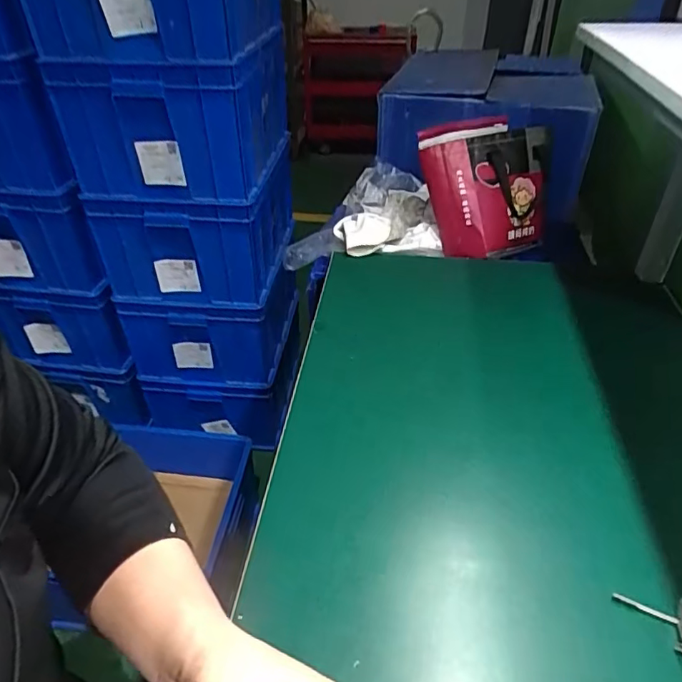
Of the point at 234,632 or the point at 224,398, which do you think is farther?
the point at 224,398

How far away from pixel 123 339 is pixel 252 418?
442 millimetres

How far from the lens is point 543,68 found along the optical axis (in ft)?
4.475

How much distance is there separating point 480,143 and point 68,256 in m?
1.023

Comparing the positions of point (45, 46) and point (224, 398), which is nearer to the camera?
point (45, 46)

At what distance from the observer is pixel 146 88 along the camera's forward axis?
1.040 m

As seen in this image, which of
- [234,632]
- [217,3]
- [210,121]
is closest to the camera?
[234,632]

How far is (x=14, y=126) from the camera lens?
1130 mm

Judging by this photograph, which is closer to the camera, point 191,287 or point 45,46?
point 45,46

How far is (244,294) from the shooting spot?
4.374 ft

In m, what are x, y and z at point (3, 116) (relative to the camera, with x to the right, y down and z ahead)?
(-0.719, -0.478, 1.118)

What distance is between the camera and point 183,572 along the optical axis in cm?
31.7

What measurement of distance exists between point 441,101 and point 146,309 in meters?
0.923

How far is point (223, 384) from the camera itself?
1530 mm

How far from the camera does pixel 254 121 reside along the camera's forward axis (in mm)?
1202

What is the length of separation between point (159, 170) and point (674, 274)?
1080 millimetres

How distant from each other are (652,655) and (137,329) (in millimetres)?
1328

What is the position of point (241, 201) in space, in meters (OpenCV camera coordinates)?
(-0.228, -0.320, 1.208)

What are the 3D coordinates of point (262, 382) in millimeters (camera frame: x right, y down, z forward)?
(-226, 118, 1510)

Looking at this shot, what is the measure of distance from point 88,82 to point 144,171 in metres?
0.193

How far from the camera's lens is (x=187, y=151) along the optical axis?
113.3 centimetres

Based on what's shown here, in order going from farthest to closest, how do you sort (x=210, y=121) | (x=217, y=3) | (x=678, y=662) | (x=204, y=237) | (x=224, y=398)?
(x=224, y=398) > (x=204, y=237) > (x=210, y=121) > (x=217, y=3) > (x=678, y=662)

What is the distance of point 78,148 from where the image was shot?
114.3 cm
